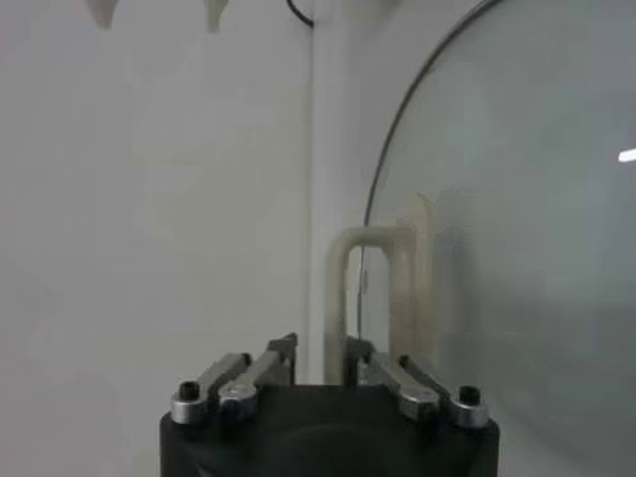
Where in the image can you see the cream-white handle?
(337, 292)

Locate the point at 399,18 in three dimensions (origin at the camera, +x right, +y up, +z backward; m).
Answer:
(0.055, 0.149, -0.291)

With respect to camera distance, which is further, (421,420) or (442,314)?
(442,314)

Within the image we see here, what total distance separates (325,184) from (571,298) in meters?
0.34

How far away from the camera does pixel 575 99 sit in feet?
0.49

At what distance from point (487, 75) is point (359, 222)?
0.19m

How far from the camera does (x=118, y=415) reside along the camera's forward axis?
0.50m

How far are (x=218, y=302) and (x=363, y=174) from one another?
27.3cm

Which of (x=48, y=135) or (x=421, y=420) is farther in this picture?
(x=48, y=135)

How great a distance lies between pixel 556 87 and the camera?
6.20 inches

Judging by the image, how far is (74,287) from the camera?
50.4cm

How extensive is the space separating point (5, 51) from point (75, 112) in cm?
11.3

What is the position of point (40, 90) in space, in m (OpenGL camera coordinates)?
(-0.345, 0.184, -0.513)

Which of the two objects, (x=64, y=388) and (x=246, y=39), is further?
(x=246, y=39)

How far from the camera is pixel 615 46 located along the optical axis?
0.441ft

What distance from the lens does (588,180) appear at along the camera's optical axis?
0.474 ft

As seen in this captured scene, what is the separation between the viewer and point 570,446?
15.0 cm

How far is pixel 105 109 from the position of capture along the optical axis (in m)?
0.52
